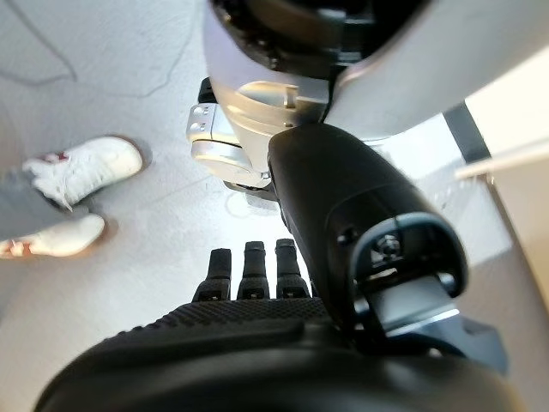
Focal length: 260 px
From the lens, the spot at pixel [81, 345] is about 67.3 cm away.
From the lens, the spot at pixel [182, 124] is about 76.3 cm away.
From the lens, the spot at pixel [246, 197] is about 75.2 cm away.
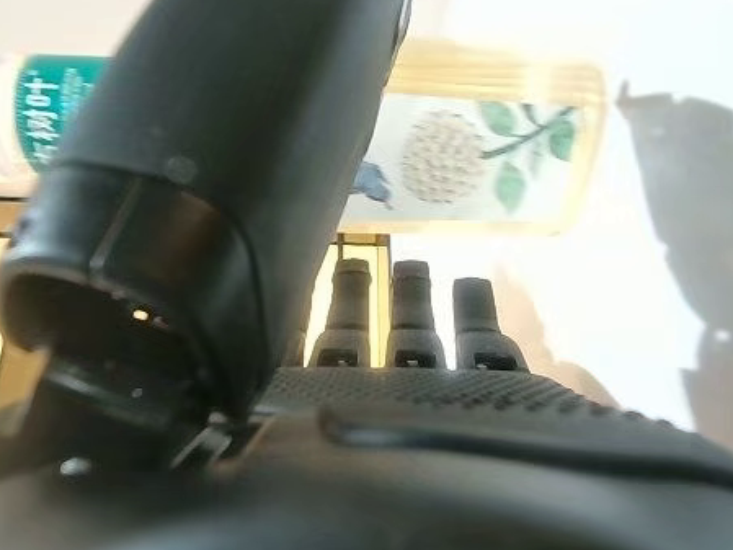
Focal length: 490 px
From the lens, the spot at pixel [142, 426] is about 5.6 cm away.
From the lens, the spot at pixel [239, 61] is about 5.6 cm away.
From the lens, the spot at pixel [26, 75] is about 13.8 cm away.
